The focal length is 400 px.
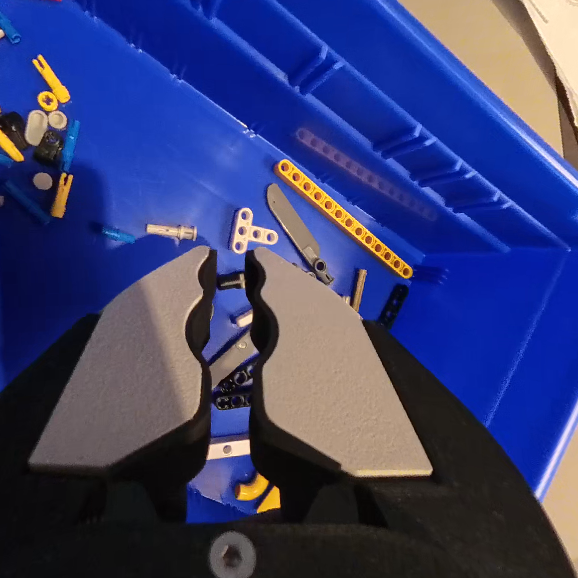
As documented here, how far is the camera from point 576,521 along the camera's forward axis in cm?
34.7

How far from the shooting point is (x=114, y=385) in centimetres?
7.4

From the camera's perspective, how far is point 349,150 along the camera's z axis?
0.189 m

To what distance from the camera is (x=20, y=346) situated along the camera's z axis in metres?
0.171

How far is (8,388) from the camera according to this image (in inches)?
2.75

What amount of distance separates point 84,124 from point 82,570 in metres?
0.184

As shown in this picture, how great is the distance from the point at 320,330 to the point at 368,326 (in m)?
0.012

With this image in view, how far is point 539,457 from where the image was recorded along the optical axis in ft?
0.559

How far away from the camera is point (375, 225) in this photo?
24.6cm

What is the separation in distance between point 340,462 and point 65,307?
6.29 inches

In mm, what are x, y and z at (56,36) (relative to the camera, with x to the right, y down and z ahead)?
(-106, -115, 166)

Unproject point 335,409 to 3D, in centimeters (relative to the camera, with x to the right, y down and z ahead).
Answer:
(0.8, 2.2, 7.6)

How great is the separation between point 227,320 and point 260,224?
0.179 ft

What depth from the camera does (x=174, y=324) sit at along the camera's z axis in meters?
0.090

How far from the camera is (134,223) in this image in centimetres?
18.8

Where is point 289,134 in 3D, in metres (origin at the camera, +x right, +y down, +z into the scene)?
(-0.001, -0.076, 0.196)
